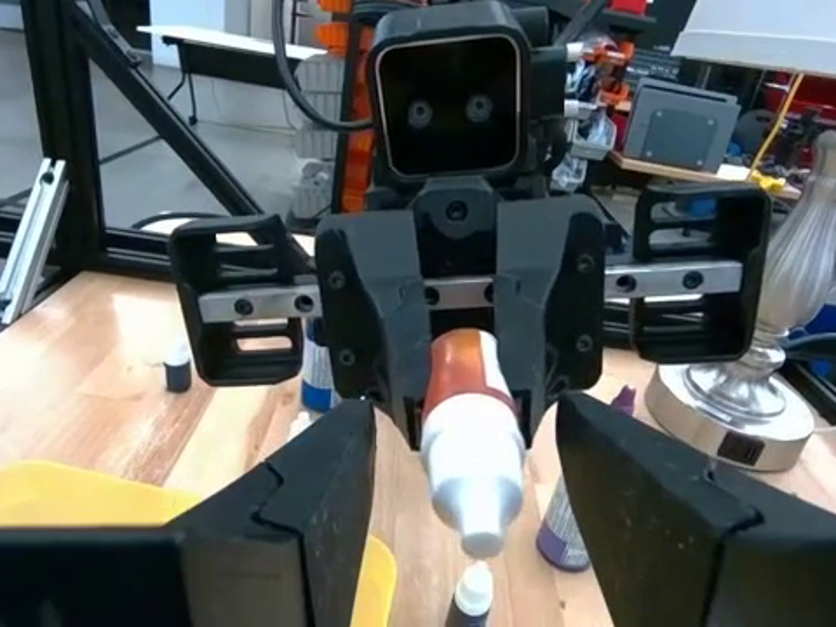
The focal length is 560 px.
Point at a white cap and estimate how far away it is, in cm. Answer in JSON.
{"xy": [474, 450], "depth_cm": 8.6}
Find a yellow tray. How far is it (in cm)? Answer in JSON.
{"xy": [40, 493], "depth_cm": 25.5}
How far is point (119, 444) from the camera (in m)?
0.356
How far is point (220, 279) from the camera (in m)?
0.192
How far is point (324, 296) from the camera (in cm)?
17.1
